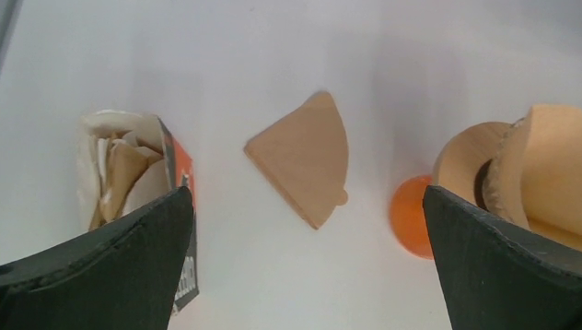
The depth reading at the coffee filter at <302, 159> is 0.425 m.
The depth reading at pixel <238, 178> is 0.411 m.
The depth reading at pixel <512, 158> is 0.234 m.
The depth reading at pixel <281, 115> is 0.435 m.
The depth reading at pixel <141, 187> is 0.305 m.
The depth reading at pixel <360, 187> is 0.428 m.
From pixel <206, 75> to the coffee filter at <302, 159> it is 0.140 m.
